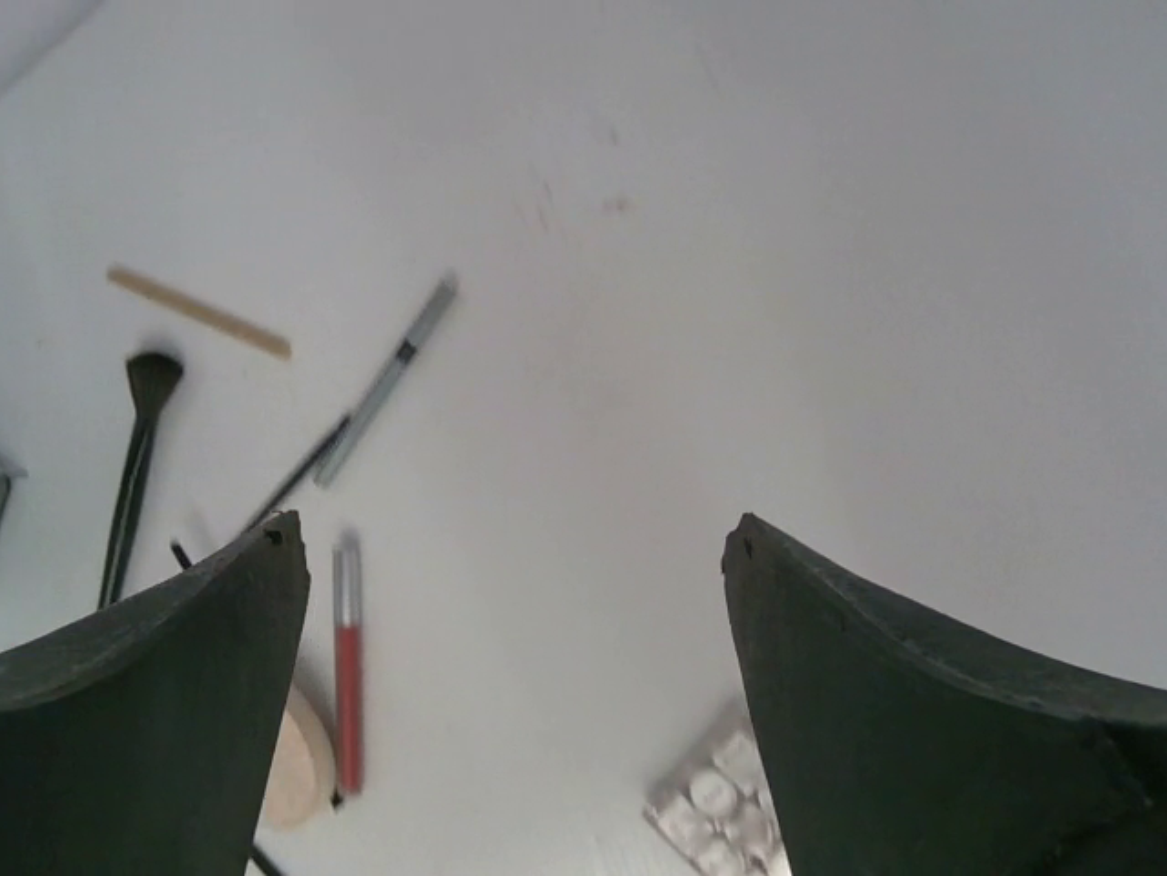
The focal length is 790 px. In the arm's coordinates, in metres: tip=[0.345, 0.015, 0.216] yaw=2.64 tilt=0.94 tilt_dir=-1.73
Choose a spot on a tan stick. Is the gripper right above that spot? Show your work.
Tan stick: pixel (236, 327)
Where the gripper would land: (721, 466)
Error right in the picture: about -0.276 m
Error up in the picture: about 0.072 m
Picture right, in the arm's axes = (cos(yaw), sin(yaw)) = (cos(2.64), sin(2.64)) = (-0.877, 0.481)
Picture up, in the arm's axes = (-sin(yaw), cos(yaw)) = (-0.481, -0.877)
Move = error right * picture right + error up * picture up = -0.276 * (-0.877, 0.481) + 0.072 * (-0.481, -0.877) = (0.207, -0.196) m
Goal = tip + move = (0.345, 0.015) + (0.207, -0.196) = (0.552, -0.181) m
Length of the move = sqrt(0.207^2 + (-0.196)^2) = 0.285 m
Lined up (within 0.02 m)? 0.285 >= 0.02, so no
